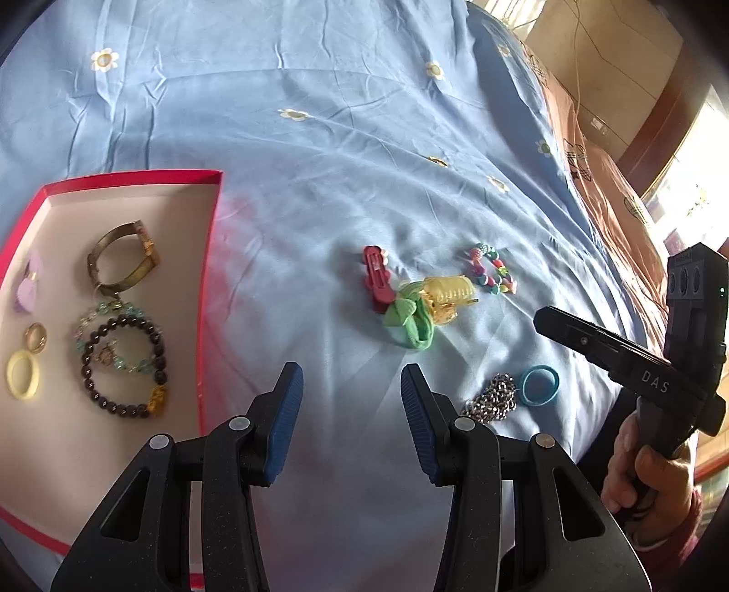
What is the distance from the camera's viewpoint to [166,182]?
0.193m

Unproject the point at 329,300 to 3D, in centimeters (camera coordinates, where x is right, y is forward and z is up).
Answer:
(-1.5, 19.3, -0.1)

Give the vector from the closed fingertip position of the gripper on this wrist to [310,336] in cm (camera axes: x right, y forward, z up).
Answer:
(-2.6, 4.2, 1.2)

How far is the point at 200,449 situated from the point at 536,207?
1.791 feet

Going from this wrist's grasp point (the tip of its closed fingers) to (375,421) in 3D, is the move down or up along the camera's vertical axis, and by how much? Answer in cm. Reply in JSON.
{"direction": "down", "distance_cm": 3.5}

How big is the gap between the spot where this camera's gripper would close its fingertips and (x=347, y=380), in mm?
34

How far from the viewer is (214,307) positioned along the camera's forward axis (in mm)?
166

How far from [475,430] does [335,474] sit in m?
0.092

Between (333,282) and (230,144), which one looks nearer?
(333,282)

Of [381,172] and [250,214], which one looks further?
[381,172]

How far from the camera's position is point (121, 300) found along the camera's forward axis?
0.143 metres

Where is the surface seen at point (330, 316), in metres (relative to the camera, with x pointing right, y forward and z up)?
(-0.014, 0.185, -0.011)

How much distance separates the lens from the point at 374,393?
160 mm

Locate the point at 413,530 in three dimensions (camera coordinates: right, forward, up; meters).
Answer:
(0.035, 0.115, -0.129)

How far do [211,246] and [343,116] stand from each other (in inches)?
11.39

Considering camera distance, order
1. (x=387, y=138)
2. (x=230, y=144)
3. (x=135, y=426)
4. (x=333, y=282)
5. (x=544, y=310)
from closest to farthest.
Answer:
(x=135, y=426) → (x=544, y=310) → (x=333, y=282) → (x=230, y=144) → (x=387, y=138)

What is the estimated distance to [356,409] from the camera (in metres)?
0.152

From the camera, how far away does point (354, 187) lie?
0.263 m

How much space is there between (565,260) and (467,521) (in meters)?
0.420

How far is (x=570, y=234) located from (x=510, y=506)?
1.873 ft

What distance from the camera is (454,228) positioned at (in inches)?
10.97

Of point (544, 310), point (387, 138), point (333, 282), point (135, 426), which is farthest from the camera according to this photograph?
point (387, 138)

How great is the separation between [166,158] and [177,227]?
0.115 meters

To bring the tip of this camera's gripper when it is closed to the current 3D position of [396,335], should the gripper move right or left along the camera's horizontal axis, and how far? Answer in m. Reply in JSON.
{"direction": "right", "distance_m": 0.031}

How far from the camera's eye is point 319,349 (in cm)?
16.9

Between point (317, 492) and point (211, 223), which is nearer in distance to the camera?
point (317, 492)

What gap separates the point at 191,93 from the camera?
0.879ft
